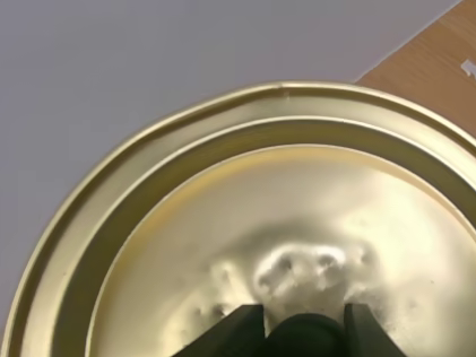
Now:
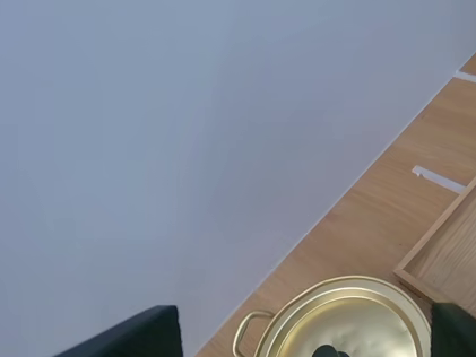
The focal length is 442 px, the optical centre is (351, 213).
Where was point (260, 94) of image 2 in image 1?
out of view
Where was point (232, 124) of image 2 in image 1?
out of view
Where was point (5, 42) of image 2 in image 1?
out of view
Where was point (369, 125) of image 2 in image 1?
out of view
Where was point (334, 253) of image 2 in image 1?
hidden
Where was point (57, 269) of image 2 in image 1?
out of view
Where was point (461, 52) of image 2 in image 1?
out of view
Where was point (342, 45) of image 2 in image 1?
out of view
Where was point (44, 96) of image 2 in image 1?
out of view
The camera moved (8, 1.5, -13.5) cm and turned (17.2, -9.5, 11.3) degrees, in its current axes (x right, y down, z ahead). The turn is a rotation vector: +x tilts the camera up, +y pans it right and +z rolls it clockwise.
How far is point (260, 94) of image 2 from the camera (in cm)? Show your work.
Same point in image 1: out of view, so can't triangulate
Depth by eye ~ 43.9 cm
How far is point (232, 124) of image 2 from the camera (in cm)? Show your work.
Same point in image 1: out of view, so can't triangulate
Depth by eye ~ 43.3 cm
